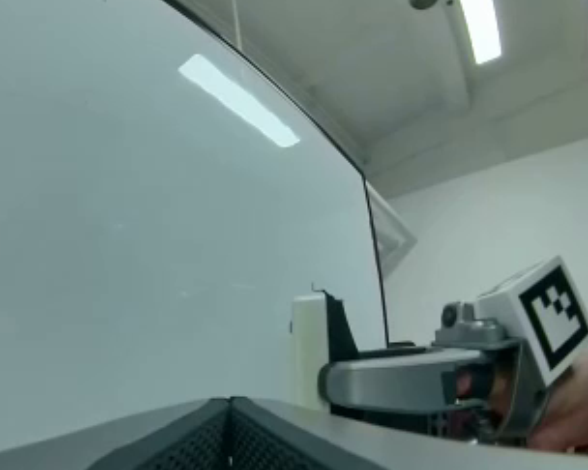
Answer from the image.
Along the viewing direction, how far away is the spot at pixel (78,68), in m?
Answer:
0.208 m.
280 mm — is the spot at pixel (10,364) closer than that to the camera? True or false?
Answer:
True.
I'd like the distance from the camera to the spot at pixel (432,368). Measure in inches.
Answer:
6.0 in.
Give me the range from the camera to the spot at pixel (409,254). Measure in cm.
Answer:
295.2 cm.
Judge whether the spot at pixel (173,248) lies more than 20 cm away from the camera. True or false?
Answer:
True.
